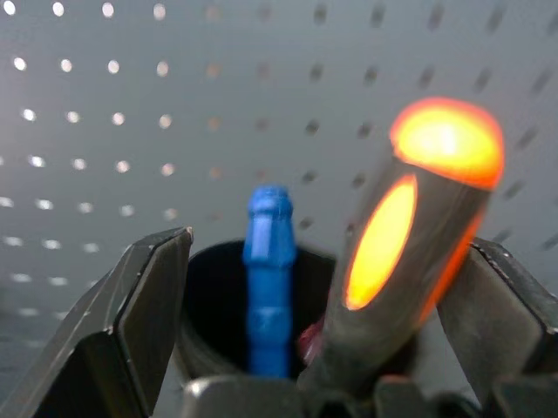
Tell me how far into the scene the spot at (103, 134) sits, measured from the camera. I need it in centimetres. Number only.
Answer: 18.4
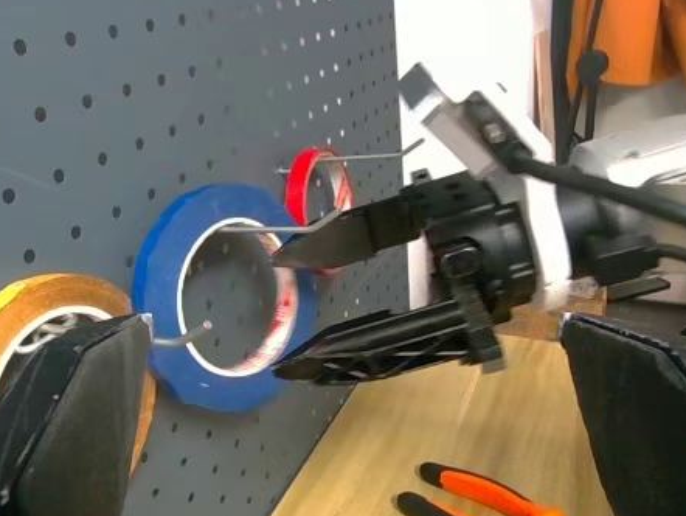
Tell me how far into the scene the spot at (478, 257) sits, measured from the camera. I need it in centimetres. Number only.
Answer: 25.1
